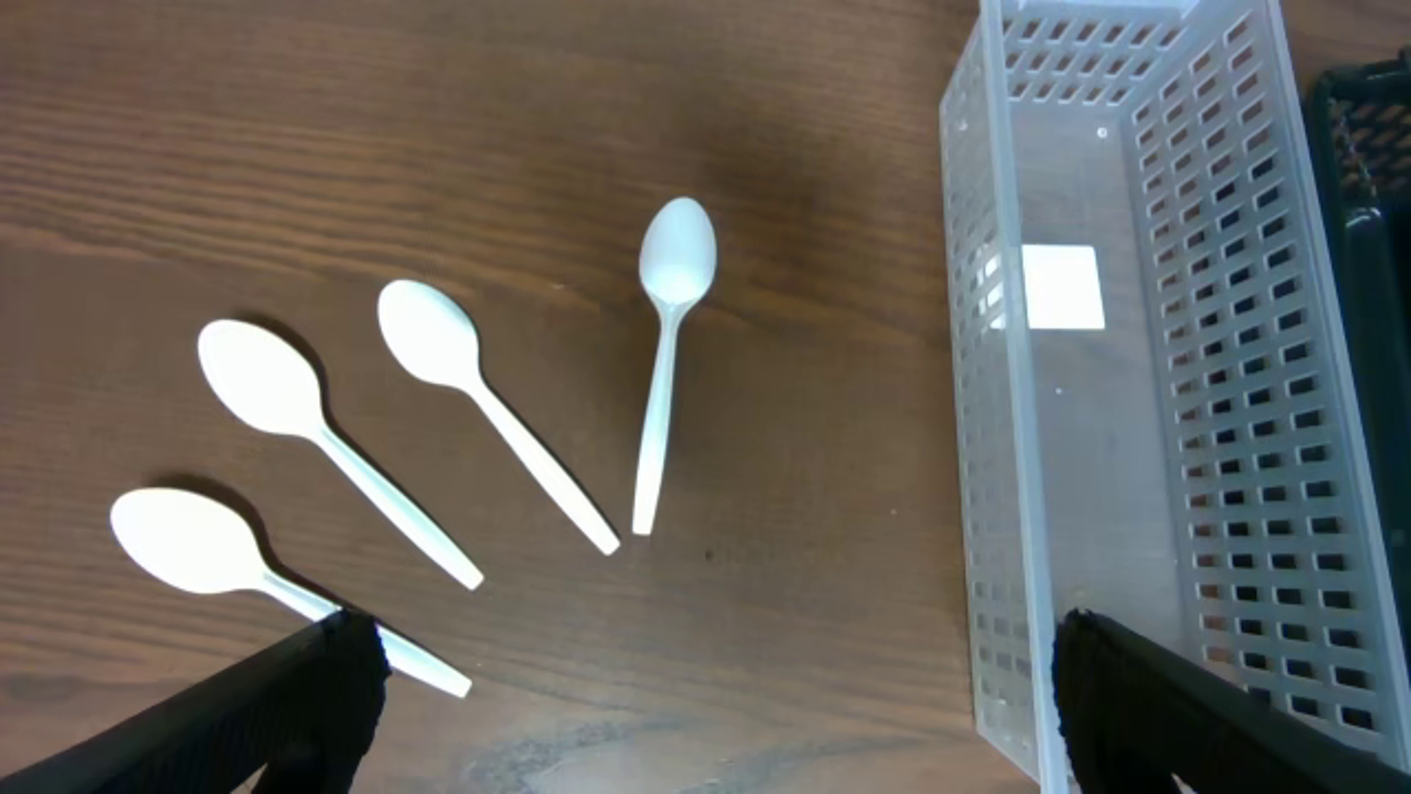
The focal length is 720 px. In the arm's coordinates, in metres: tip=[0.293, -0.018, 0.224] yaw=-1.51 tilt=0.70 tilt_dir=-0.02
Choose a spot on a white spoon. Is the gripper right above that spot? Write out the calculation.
White spoon: at (261, 376)
Spot straight below the gripper: (671, 598)
Error right in the picture ≈ -0.190 m
Error up in the picture ≈ 0.096 m
Picture right, in the arm's axes = (cos(yaw), sin(yaw)) = (cos(-1.51), sin(-1.51)) = (0.061, -0.998)
Picture up, in the arm's axes = (-sin(yaw), cos(yaw)) = (0.998, 0.061)
Move = error right * picture right + error up * picture up = -0.190 * (0.061, -0.998) + 0.096 * (0.998, 0.061) = (0.084, 0.195) m
Goal = tip + move = (0.293, -0.018) + (0.084, 0.195) = (0.377, 0.177) m
Length of the move = sqrt(0.084^2 + 0.195^2) = 0.212 m
Lined up (within 0.02 m)? 0.212 >= 0.02, so no
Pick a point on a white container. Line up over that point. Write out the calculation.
White container: at (1169, 508)
Spot straight below the gripper: (671, 598)
Error right in the picture ≈ 0.238 m
Error up in the picture ≈ 0.045 m
Picture right, in the arm's axes = (cos(yaw), sin(yaw)) = (cos(-1.51), sin(-1.51)) = (0.061, -0.998)
Picture up, in the arm's axes = (-sin(yaw), cos(yaw)) = (0.998, 0.061)
Move = error right * picture right + error up * picture up = 0.238 * (0.061, -0.998) + 0.045 * (0.998, 0.061) = (0.059, -0.235) m
Goal = tip + move = (0.293, -0.018) + (0.059, -0.235) = (0.352, -0.253) m
Length of the move = sqrt(0.059^2 + (-0.235)^2) = 0.242 m
Lined up already (within 0.02 m)? 0.242 >= 0.02, so no
